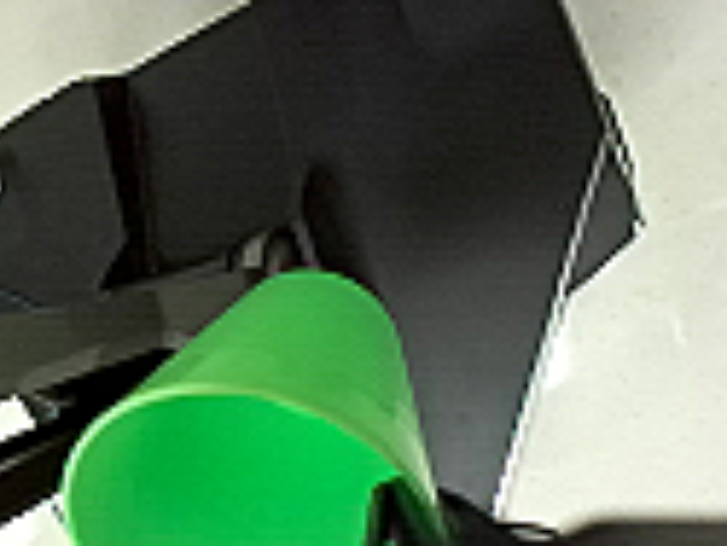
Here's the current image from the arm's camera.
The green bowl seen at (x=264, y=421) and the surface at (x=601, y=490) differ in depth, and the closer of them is the green bowl seen at (x=264, y=421).
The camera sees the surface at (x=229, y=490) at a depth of 6 in.
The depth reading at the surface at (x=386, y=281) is 16 in.
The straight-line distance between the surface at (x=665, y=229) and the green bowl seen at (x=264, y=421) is 24 in.
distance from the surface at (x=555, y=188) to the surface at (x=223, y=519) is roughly 12 in
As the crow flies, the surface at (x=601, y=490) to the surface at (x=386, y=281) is 18 in.
